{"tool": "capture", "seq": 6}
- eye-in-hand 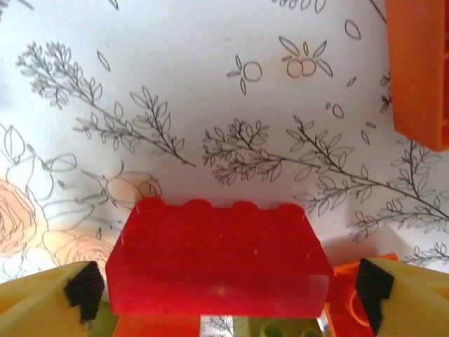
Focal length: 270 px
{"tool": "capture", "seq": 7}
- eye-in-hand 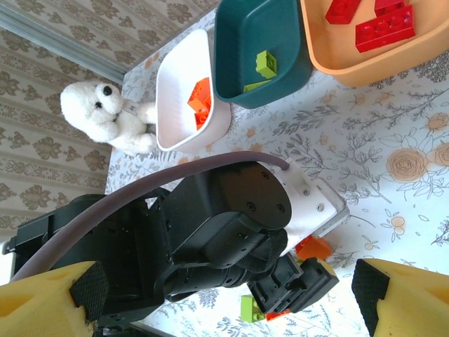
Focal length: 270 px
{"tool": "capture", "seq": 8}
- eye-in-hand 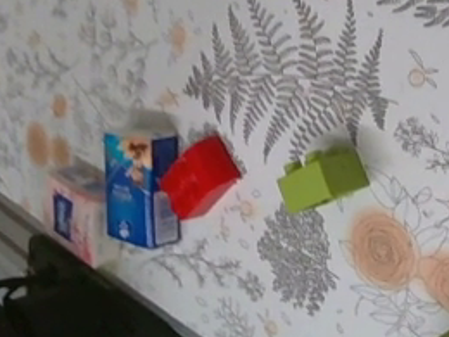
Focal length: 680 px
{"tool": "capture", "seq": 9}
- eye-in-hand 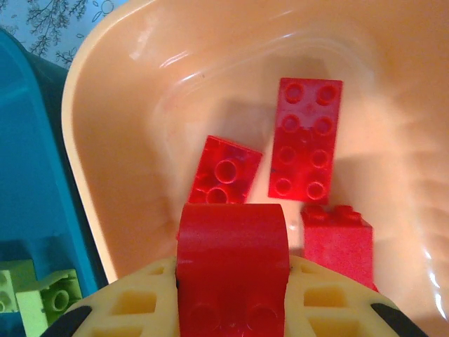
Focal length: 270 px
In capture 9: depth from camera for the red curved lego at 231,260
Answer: 0.064 m.
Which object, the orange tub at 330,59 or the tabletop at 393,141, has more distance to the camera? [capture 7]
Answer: The orange tub.
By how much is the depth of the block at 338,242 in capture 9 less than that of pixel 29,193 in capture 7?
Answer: 0.590 m.
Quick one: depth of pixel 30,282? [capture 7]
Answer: 0.073 m.
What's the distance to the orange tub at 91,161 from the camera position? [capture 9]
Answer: 0.126 m.
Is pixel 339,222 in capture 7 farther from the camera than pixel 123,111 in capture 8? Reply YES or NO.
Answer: NO.
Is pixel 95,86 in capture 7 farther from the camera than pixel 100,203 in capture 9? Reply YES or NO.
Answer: YES.
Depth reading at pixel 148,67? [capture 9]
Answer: 0.138 m.
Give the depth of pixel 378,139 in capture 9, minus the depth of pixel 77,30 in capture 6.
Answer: 0.075 m.
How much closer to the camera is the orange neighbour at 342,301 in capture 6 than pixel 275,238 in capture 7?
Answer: 0.070 m.
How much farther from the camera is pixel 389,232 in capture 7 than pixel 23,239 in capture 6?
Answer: 0.199 m.
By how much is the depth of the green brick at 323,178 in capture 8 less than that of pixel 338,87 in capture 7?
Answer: 0.064 m.
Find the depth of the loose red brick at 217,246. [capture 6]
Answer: 0.079 m.
